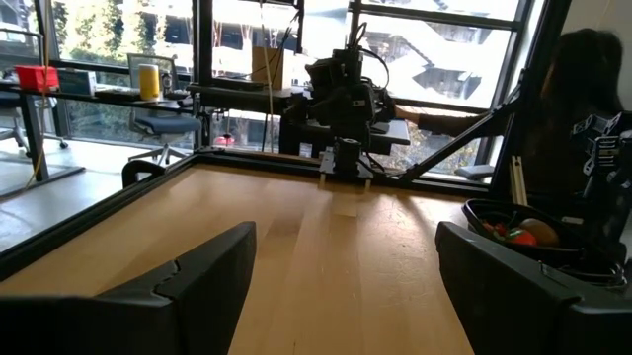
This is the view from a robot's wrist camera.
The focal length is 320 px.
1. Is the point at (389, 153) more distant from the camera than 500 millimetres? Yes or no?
yes
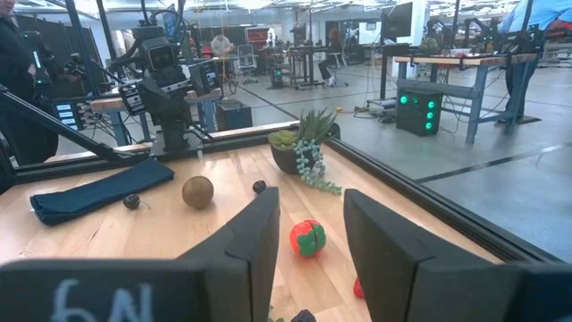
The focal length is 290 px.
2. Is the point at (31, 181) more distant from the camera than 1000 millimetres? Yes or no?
no
